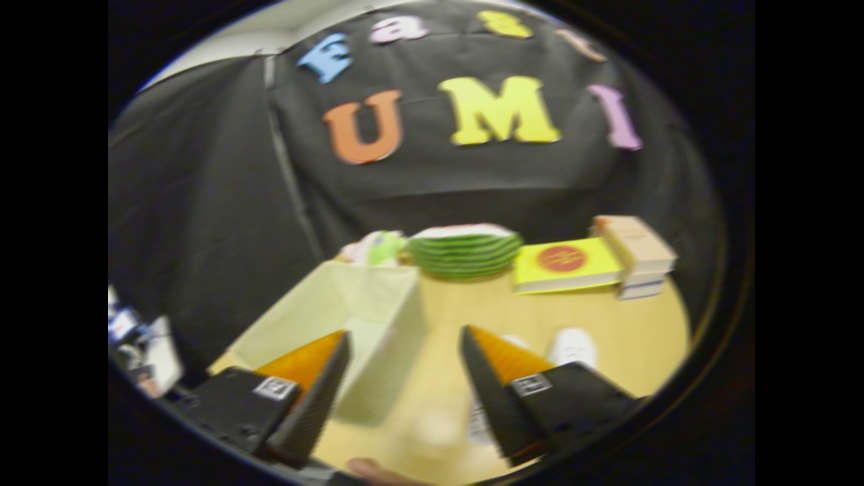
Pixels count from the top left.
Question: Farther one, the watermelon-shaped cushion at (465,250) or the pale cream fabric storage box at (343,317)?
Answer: The watermelon-shaped cushion.

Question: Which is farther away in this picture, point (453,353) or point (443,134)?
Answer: Point (443,134).

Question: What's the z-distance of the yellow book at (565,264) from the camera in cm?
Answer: 46.9cm.

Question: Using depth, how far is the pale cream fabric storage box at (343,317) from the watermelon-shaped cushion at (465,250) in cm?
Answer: 31.5cm.

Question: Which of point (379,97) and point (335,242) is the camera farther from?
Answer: Point (335,242).

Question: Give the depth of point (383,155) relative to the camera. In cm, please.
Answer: 72.3cm.

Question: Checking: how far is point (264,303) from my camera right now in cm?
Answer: 70.9cm.

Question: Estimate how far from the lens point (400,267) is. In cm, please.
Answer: 31.8cm.

